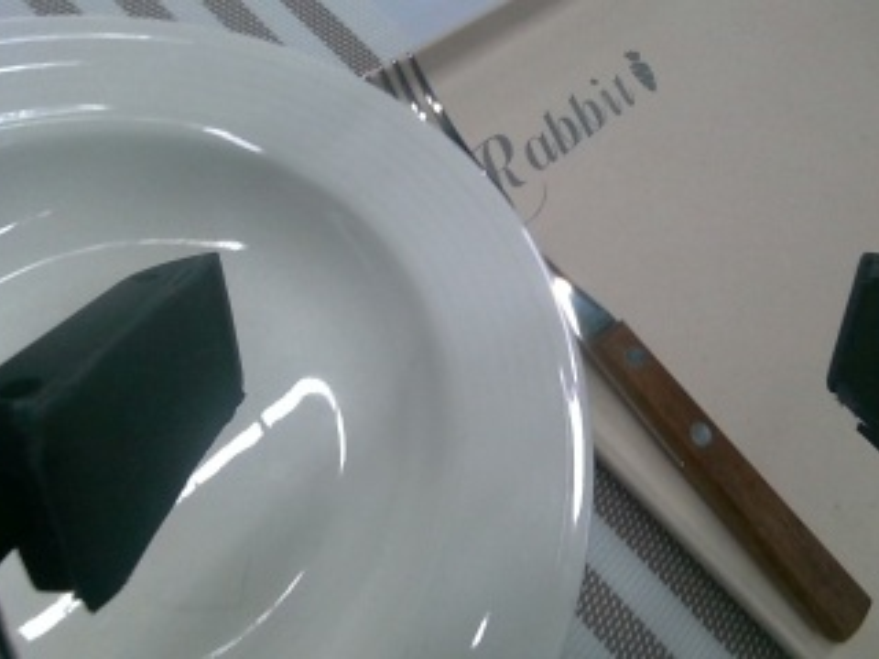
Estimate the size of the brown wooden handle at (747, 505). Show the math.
True span ≈ 9.8 cm
Endpoints: (597, 337), (855, 626)
Apparent span = √((855 - 597)² + (626 - 337)²) = 387 px
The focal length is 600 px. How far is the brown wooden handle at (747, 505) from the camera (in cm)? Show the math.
Depth = focal length · true span / apparent span = 600 · 9.8 / 387 = 15.2 cm
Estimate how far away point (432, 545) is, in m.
0.130
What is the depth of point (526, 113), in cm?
21.0
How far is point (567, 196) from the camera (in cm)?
19.9
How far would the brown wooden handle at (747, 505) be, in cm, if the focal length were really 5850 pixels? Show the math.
Depth = focal length · true span / apparent span = 5850 · 9.8 / 387 = 148.1 cm
